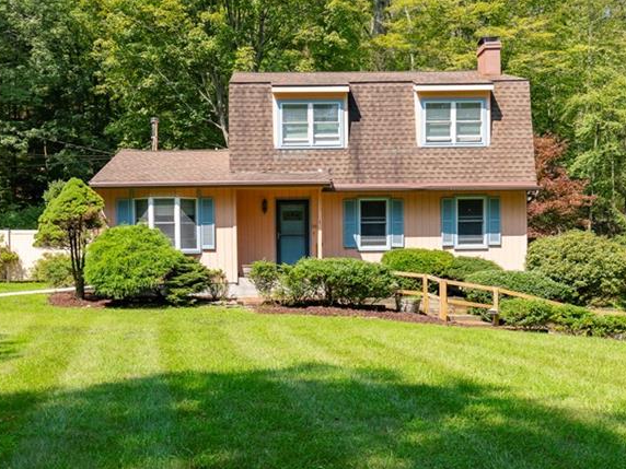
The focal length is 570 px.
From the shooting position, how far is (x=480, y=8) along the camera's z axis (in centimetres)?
2243

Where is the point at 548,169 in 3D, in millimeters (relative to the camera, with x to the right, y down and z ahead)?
(8017, -2230, 19877)

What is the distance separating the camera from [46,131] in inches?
1099

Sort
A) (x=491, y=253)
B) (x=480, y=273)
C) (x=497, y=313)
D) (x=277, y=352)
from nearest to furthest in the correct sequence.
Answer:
(x=277, y=352) < (x=497, y=313) < (x=480, y=273) < (x=491, y=253)

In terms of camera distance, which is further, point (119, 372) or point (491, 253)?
point (491, 253)

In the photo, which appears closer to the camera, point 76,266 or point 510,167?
point 76,266

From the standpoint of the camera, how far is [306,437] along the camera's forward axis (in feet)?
14.5

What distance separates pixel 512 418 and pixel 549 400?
0.75 metres

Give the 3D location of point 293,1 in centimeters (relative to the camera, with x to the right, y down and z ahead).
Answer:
(-81, -943, 2265)

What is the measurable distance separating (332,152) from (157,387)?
11703 mm

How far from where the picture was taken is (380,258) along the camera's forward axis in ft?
53.5

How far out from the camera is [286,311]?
12221 mm

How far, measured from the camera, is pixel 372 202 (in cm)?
1659

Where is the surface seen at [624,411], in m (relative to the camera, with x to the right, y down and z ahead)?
(2.67, 1.52, 5.13)

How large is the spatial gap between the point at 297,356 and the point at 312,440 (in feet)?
10.2

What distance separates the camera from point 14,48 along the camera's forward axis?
1071 inches

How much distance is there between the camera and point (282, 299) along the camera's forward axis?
12811 mm

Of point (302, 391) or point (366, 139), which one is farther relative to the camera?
point (366, 139)

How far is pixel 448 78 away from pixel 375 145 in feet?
10.2

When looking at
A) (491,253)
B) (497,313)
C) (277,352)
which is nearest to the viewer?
(277,352)

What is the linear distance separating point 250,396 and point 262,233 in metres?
10.8

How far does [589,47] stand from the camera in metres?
20.3

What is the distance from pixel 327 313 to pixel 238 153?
6.36 metres
